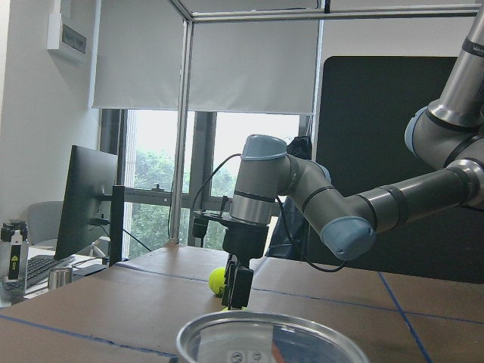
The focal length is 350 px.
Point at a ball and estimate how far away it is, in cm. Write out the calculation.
Pixel: (217, 275)
Opposite edges: (216, 269), (217, 296)
Size in the image = √((217 − 216)² + (296 − 269)²) = 27 px
Physical size ≈ 6.7 cm
Depth = focal length × physical size ÷ size in the image = 350 × 6.7 ÷ 27 = 86.9 cm
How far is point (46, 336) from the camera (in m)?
0.59
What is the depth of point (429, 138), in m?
0.75
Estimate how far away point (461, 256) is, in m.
1.97
